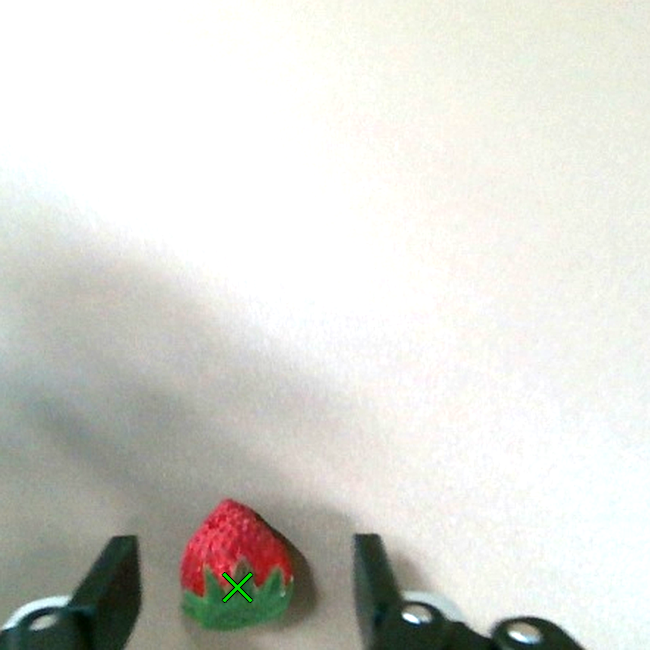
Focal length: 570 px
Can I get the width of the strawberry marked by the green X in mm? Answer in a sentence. The breadth of the strawberry marked by the green X is about 33 mm.
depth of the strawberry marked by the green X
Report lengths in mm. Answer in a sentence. The estimated depth of the strawberry marked by the green X from the camera is 159 mm.
